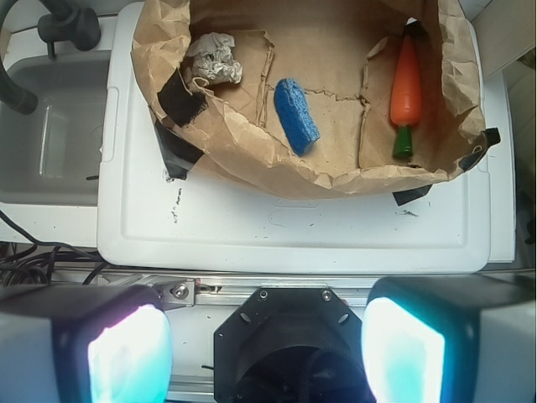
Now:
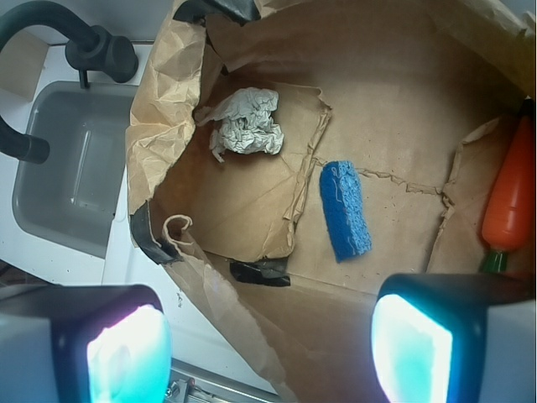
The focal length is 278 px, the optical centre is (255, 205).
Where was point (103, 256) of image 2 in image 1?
[91, 204]
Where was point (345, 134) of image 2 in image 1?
[286, 66]
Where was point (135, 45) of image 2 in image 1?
[99, 18]
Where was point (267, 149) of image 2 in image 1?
[232, 77]
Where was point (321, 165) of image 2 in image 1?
[273, 89]
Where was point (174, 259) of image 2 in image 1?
[199, 109]
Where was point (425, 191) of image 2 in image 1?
[349, 98]
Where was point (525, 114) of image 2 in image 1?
[406, 34]
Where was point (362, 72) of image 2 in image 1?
[291, 20]
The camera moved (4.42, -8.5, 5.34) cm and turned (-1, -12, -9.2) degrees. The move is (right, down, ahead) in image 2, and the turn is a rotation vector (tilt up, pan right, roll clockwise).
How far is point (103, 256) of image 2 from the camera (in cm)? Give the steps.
In image 1: (91, 204)
Lens distortion: small
Corrected for the turn = (91, 204) rotated by (1, 12, 9.2) degrees = (164, 180)
Disparity in y = 180 − 256 = -76 px
Pixels from centre = 180 − 205 = -25 px
Depth = (focal length × move down − pixels from centre × move ahead) ÷ disparity = (278 × (-8.5) − (-25) × 5.34) ÷ (-76) = (-2363 − (-133.5)) ÷ (-76) = -2229.5 ÷ (-76) = 29.3 cm
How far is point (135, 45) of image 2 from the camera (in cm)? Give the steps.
In image 1: (99, 18)
Lens distortion: too large to triangulate
Estimated depth ≈ 28.5 cm
